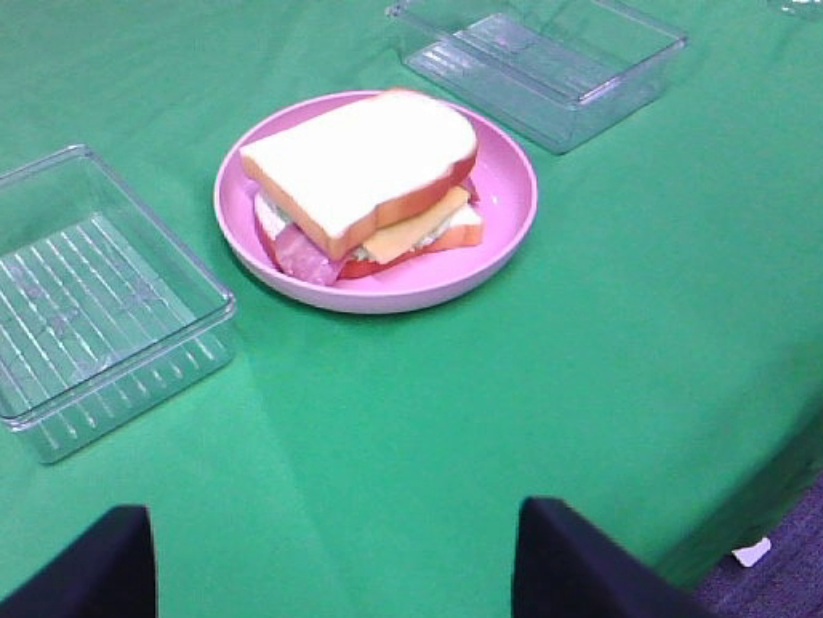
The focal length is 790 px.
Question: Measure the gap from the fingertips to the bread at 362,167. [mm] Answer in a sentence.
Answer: Right now, the bread at 362,167 is 395 mm from the gripper tips.

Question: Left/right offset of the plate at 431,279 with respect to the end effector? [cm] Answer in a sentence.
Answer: In the left-right direction, the plate at 431,279 is displaced from the claw by 6.9 cm right.

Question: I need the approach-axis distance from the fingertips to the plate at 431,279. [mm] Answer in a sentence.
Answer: Only counting the approach direction, the plate at 431,279 is forward of the fingertip plane by 375 mm.

